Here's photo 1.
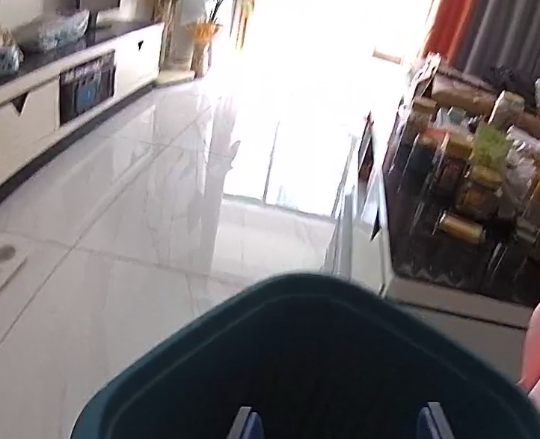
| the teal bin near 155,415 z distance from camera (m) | 0.2 |
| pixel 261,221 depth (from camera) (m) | 1.6 |
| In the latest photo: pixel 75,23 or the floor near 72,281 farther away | pixel 75,23 |
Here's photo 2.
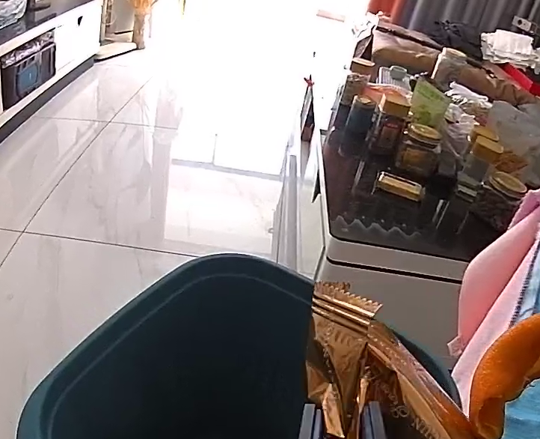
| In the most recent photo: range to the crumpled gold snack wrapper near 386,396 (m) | 0.1 |
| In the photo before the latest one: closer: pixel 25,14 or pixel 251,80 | pixel 25,14 |
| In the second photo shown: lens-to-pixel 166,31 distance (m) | 3.1 |
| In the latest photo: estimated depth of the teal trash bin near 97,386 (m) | 0.2 |
